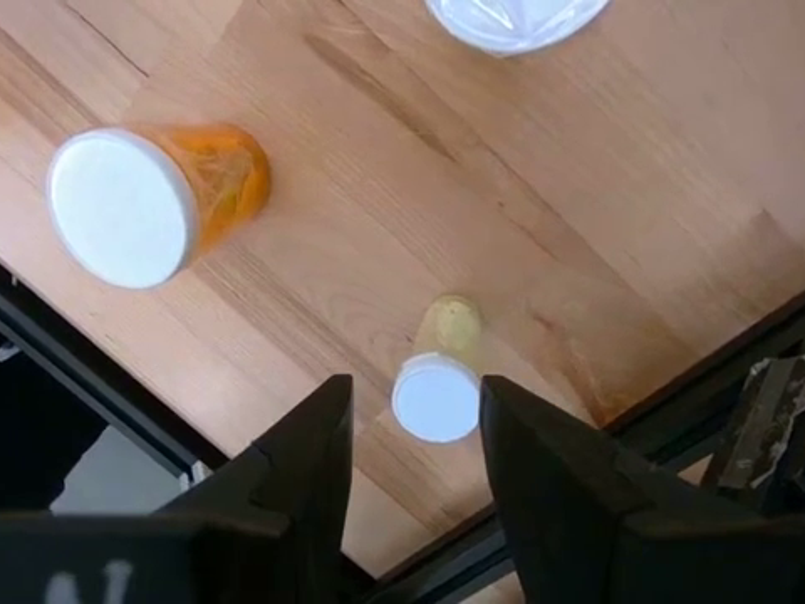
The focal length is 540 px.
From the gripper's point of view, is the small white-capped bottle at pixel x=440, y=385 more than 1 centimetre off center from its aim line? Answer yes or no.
Yes.
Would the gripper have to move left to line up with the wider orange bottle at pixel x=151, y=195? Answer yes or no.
Yes.
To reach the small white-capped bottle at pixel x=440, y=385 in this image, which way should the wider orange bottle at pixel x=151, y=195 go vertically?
down
